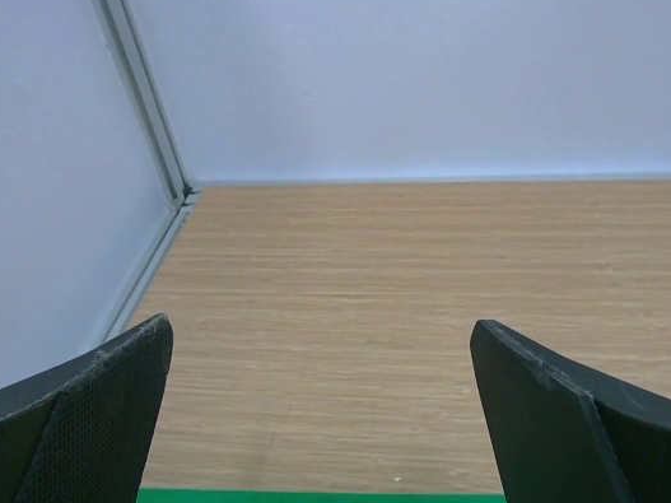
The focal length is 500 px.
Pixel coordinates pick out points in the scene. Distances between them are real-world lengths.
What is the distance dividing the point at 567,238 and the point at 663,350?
162 mm

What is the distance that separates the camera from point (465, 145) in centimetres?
64.6

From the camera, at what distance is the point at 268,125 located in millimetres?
662

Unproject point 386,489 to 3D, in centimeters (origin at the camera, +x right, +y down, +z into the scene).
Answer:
(3.7, 17.2, 35.3)

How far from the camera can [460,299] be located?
1.606ft

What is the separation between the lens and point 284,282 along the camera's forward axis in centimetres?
53.6

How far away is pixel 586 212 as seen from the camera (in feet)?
1.888

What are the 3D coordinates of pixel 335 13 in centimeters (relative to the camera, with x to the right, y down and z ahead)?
(0.0, -26.3, 56.1)

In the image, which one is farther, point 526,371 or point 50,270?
point 50,270

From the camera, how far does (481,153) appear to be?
650 millimetres

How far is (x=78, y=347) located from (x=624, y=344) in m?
0.532

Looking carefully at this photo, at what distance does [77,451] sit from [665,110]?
0.690m

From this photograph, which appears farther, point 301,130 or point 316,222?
point 301,130

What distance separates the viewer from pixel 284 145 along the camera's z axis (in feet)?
2.227

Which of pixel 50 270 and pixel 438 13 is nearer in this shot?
pixel 50 270

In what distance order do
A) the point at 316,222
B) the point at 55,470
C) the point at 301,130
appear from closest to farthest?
the point at 55,470 → the point at 316,222 → the point at 301,130

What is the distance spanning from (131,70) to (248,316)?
0.340 meters

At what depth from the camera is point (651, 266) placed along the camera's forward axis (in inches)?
19.58

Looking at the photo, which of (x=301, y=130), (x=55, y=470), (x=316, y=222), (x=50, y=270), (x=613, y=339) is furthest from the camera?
(x=301, y=130)

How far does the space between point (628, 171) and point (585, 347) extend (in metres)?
0.315

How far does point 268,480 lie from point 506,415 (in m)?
0.293

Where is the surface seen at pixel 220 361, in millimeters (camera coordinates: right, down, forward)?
(-106, 102, 461)

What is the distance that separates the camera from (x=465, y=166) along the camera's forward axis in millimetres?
664
